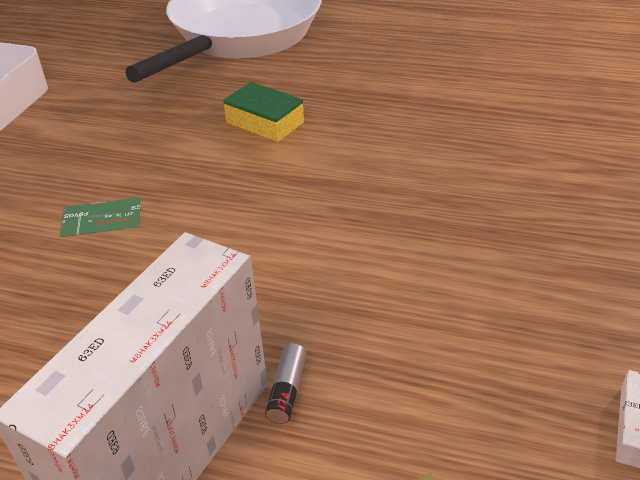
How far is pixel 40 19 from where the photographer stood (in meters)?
1.241

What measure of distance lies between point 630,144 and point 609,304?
0.285 metres

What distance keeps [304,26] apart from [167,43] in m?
0.218

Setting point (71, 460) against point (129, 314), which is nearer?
point (71, 460)

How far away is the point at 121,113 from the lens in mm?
1001

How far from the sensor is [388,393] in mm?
633

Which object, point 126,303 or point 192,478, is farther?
point 192,478

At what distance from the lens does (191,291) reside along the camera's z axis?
51.9 centimetres

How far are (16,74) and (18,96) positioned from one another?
0.029 m

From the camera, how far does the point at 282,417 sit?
60.7cm

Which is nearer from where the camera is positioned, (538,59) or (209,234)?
(209,234)

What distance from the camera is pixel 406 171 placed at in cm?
87.6

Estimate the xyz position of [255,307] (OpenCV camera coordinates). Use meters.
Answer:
(-0.050, 0.052, 0.578)

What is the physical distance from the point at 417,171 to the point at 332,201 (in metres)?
0.114

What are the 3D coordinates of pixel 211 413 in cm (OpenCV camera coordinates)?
(-8.2, 13.2, 56.5)

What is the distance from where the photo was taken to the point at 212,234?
801mm

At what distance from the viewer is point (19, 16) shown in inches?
49.36
